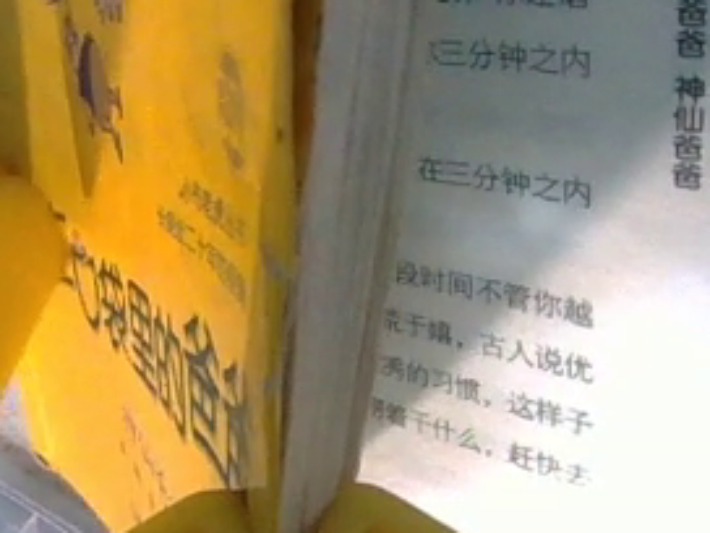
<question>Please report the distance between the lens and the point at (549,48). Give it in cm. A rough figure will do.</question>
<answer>13</answer>
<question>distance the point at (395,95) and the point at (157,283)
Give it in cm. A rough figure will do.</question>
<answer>6</answer>
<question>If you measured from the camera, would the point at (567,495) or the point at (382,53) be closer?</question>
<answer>point at (382,53)</answer>
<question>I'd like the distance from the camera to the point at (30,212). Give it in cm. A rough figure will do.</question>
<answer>15</answer>
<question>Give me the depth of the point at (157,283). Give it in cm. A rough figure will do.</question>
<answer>12</answer>
